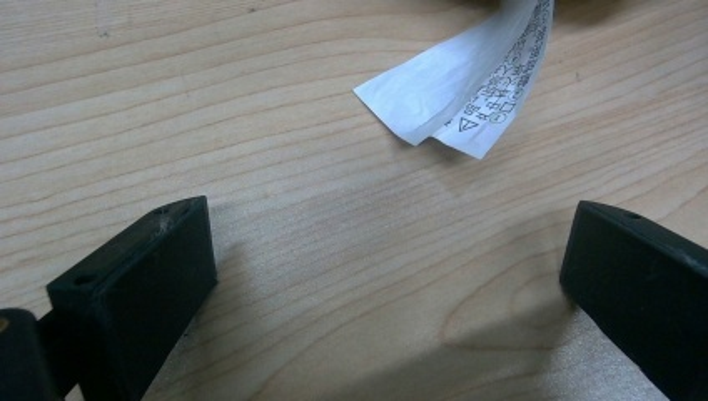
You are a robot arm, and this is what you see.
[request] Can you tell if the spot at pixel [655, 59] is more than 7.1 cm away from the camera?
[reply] yep
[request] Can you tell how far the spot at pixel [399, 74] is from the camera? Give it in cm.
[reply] 12.4 cm
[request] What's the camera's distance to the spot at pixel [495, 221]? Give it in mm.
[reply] 103 mm
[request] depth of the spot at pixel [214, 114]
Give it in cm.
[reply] 11.9 cm
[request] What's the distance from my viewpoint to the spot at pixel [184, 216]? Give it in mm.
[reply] 76 mm
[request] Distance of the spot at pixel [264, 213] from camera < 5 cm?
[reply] nope
